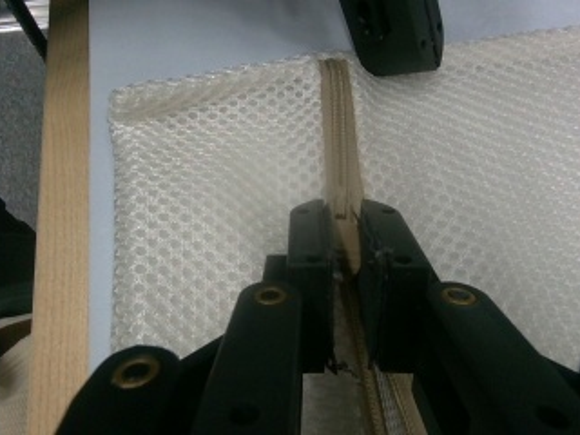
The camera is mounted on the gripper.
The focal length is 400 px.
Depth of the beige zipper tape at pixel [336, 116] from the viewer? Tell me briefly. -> 0.131 metres, roughly.
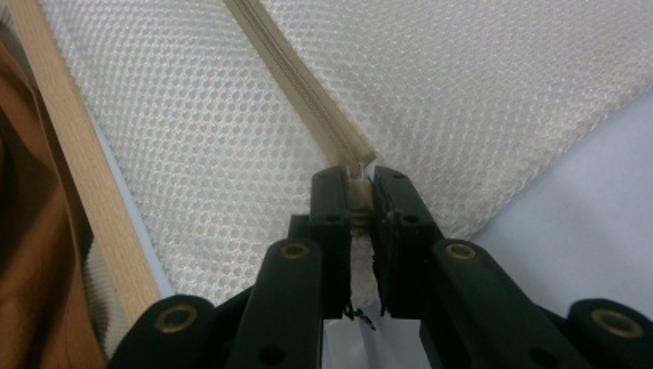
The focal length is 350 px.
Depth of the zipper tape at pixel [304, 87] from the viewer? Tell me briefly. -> 0.128 metres, roughly.
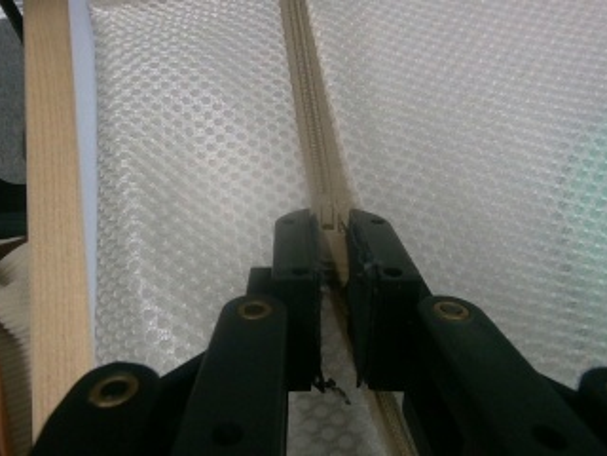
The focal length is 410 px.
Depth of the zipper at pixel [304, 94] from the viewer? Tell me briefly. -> 0.132 metres, roughly.
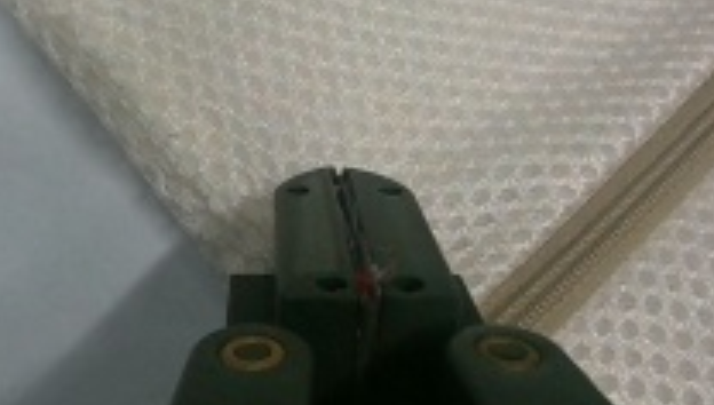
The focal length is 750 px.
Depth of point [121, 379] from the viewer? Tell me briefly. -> 0.102 metres, roughly.
